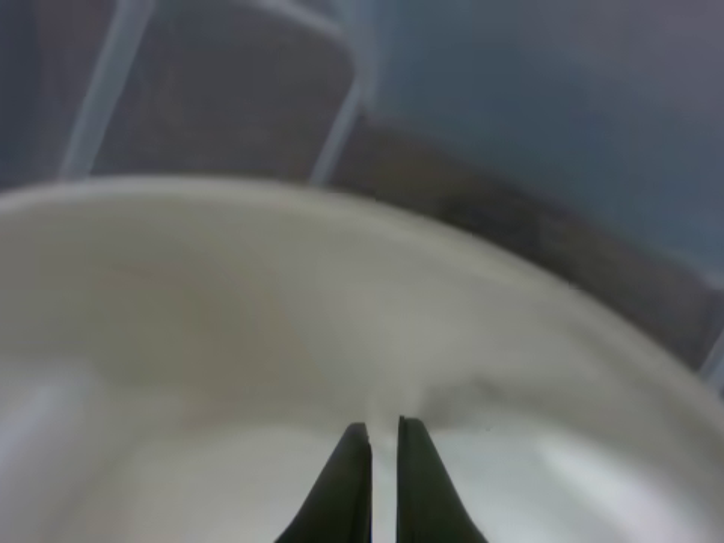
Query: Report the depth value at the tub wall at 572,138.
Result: approx. 11.7 centimeters
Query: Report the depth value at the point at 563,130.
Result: approx. 11.7 centimeters
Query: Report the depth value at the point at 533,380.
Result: approx. 10.5 centimeters
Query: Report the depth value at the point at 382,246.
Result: approx. 10.7 centimeters
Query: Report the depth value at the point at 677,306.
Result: approx. 11.3 centimeters
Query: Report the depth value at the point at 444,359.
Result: approx. 10.8 centimeters
